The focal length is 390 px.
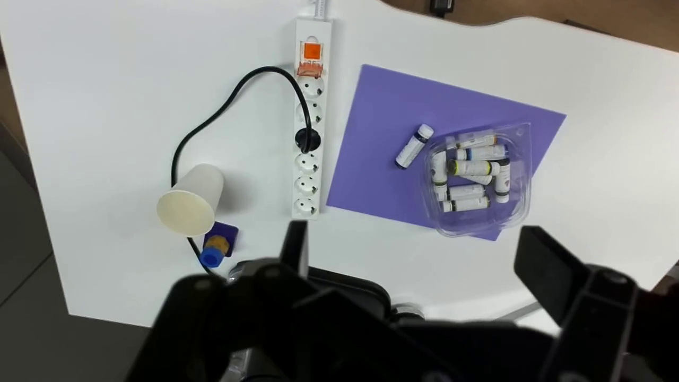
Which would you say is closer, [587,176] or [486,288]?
[587,176]

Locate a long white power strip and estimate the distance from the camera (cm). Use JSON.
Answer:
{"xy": [306, 175], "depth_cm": 64.0}

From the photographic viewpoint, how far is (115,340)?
1278mm

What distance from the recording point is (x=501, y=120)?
0.614 m

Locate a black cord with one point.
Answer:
(212,117)

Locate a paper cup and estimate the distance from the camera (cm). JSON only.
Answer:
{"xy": [185, 211], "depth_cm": 57.3}

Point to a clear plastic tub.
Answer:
[522,209]

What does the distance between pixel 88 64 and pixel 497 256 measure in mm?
774

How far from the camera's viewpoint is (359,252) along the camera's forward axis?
767mm

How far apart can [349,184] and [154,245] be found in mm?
407

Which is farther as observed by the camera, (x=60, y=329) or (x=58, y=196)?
(x=60, y=329)

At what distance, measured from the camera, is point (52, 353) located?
44.80 inches

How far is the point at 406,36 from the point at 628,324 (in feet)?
1.729

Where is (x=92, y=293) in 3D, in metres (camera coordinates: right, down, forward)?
(-0.538, 0.218, 0.842)

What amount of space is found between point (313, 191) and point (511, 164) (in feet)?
1.071

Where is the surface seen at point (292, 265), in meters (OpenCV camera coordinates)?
(-0.016, 0.023, 0.125)

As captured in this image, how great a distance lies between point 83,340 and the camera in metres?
1.211

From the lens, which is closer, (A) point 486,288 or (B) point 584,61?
(B) point 584,61

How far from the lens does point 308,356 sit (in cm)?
9.8

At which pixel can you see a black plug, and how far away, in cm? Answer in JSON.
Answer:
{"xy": [307, 139], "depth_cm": 56.8}

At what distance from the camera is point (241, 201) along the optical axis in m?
0.704

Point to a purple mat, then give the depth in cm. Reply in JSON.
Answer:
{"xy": [380, 143], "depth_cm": 63.9}

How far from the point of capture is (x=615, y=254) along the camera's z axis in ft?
2.472
